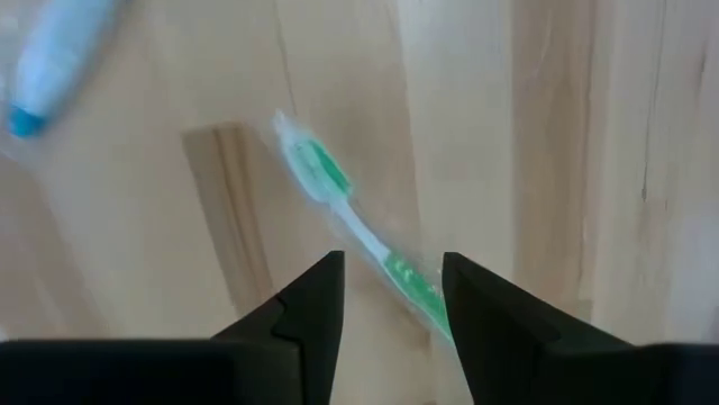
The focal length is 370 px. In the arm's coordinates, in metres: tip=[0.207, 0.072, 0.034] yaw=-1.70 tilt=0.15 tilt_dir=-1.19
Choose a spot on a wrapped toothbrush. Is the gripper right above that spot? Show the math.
Wrapped toothbrush: at (349, 219)
Spot straight below the gripper: (368, 214)
Offset right in the picture ~ -0.008 m
Offset up in the picture ~ -0.002 m
Picture right, in the arm's axes = (cos(yaw), sin(yaw)) = (cos(-1.70), sin(-1.70)) = (-0.129, -0.992)
Picture up, in the arm's axes = (-sin(yaw), cos(yaw)) = (0.992, -0.129)
Move = offset right * picture right + offset up * picture up = -0.008 * (-0.129, -0.992) + (-0.002) * (0.992, -0.129) = (-0.001, 0.008) m
Target = tip + move = (0.207, 0.072) + (-0.001, 0.008) = (0.206, 0.080) m
Length of the move = sqrt((-0.001)**2 + 0.008**2) = 0.008 m
Lined up (within 0.02 m)? 0.008 < 0.02, so yes
